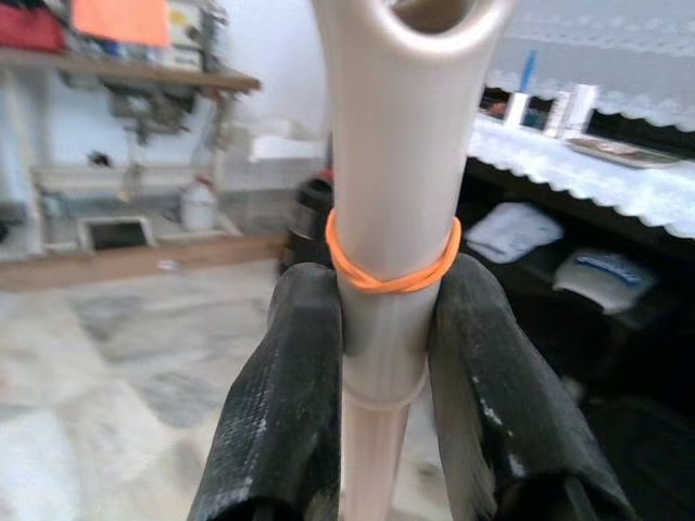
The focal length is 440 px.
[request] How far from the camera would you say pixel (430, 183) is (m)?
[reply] About 0.066 m
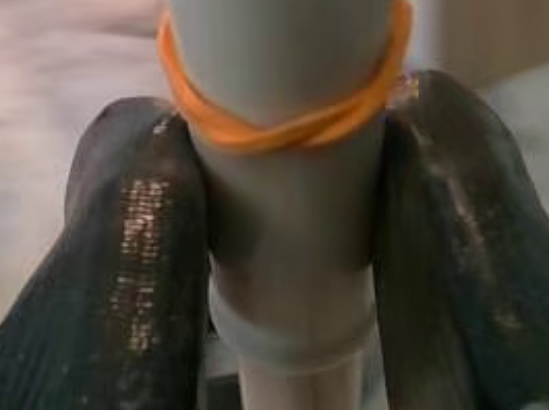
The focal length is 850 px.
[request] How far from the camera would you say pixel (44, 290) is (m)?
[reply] About 0.069 m
